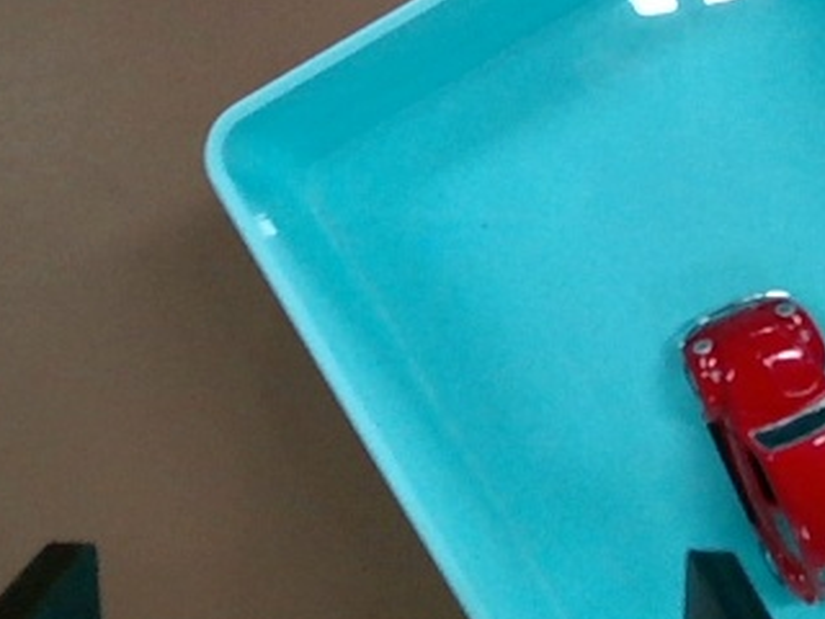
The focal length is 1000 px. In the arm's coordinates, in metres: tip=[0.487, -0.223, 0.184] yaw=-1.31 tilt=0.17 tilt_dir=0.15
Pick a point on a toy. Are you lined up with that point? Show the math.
Toy: at (797, 450)
Where the gripper would land: (415, 449)
Gap right in the picture ≈ 0.122 m
Gap up in the picture ≈ -0.011 m
Picture right, in the arm's axes = (cos(yaw), sin(yaw)) = (cos(-1.31), sin(-1.31)) = (0.258, -0.966)
Picture up, in the arm's axes = (-sin(yaw), cos(yaw)) = (0.966, 0.258)
Move = gap right × picture right + gap up × picture up = 0.122 × (0.258, -0.966) + (-0.011) × (0.966, 0.258) = (0.021, -0.121) m
Target = tip + move = (0.487, -0.223) + (0.021, -0.121) = (0.508, -0.344) m
Distance to move = √(0.021² + (-0.121)²) = 0.123 m
Lined up (within 0.02 m)? 0.123 ≥ 0.02, so no
